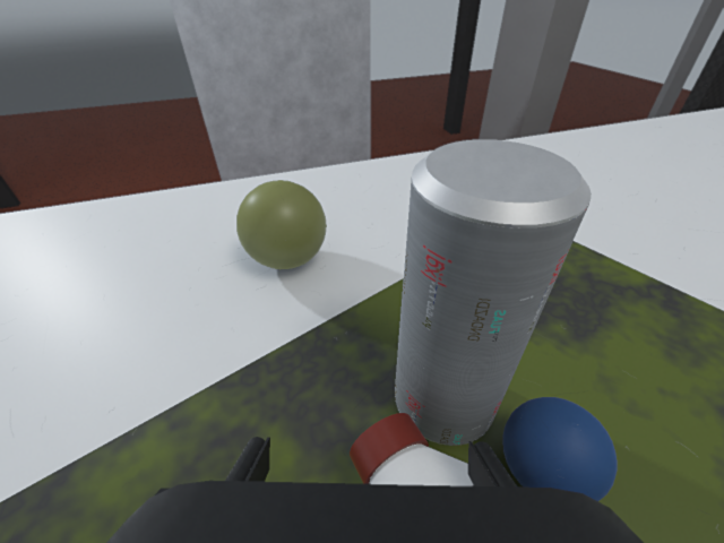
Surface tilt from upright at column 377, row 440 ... 68 deg
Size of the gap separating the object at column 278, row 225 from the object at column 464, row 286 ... 0.10 m
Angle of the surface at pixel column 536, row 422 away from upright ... 53 deg
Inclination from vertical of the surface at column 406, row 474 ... 55 deg
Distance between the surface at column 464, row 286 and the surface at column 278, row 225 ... 0.16 m
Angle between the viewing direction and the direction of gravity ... 50 deg
